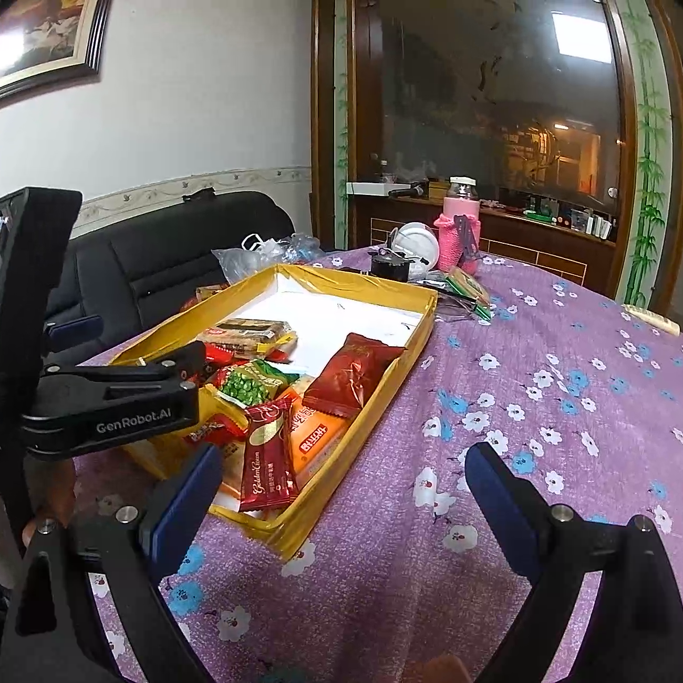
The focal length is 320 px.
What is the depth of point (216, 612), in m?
0.117
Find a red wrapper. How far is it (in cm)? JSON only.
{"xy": [268, 485], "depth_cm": 16.6}
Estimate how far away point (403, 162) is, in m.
1.393
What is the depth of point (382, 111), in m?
1.307
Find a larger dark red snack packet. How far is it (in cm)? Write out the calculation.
Location: (352, 373)
Edges: (324, 412), (378, 340)
Size in pixels = sqrt((378 - 324)^2 + (412 - 340)^2) = 90 px
Actual size: about 6.7 cm
Depth = focal length * actual size / size in pixels = 320 * 6.7 / 90 = 23.8 cm
